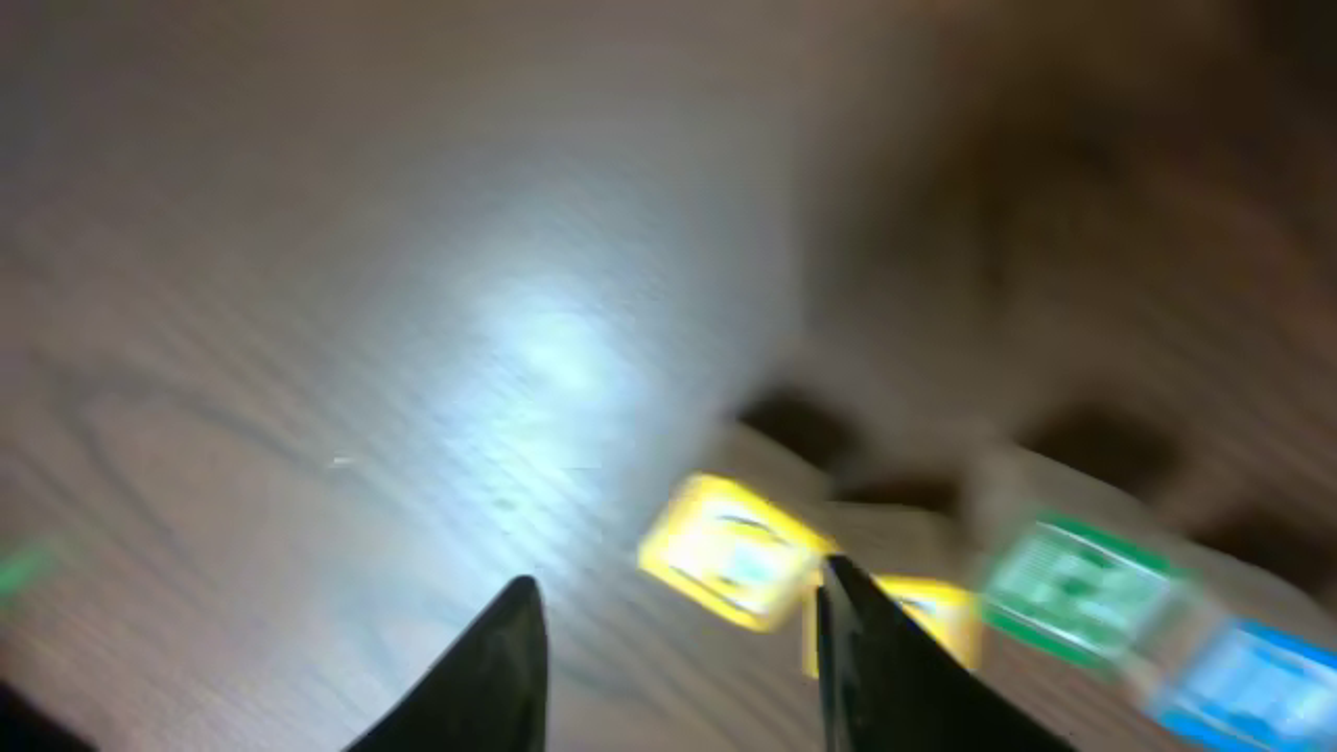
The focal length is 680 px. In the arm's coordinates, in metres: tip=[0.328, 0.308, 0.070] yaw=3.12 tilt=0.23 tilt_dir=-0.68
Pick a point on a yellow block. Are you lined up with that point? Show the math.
Yellow block: pixel (725, 546)
Where the gripper would land: (706, 472)
Gap right in the image: about 0.004 m
Gap up in the image: about -0.017 m
Image right, in the arm's axes = (cos(yaw), sin(yaw)) = (cos(3.12), sin(3.12)) = (-1.000, 0.022)
Image up, in the arm's axes = (-sin(yaw), cos(yaw)) = (-0.022, -1.000)
Move = gap right * image right + gap up * image up = 0.004 * (-1.000, 0.022) + (-0.017) * (-0.022, -1.000) = (-0.004, 0.017) m
Goal = tip + move = (0.328, 0.308) + (-0.004, 0.017) = (0.324, 0.325) m
Length of the move = sqrt((-0.004)^2 + 0.017^2) = 0.017 m
Lined up (within 0.02 m)? 0.017 < 0.02, so yes
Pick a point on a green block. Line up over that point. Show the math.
Green block: pixel (1079, 592)
Where the gripper would land: (706, 472)
Gap right in the image: about 0.075 m
Gap up in the image: about -0.019 m
Image right, in the arm's axes = (cos(yaw), sin(yaw)) = (cos(3.12), sin(3.12)) = (-1.000, 0.022)
Image up, in the arm's axes = (-sin(yaw), cos(yaw)) = (-0.022, -1.000)
Move = gap right * image right + gap up * image up = 0.075 * (-1.000, 0.022) + (-0.019) * (-0.022, -1.000) = (-0.075, 0.021) m
Goal = tip + move = (0.328, 0.308) + (-0.075, 0.021) = (0.253, 0.329) m
Length of the move = sqrt((-0.075)^2 + 0.021^2) = 0.078 m
Lined up before moving (within 0.02 m)? 0.078 >= 0.02, so no
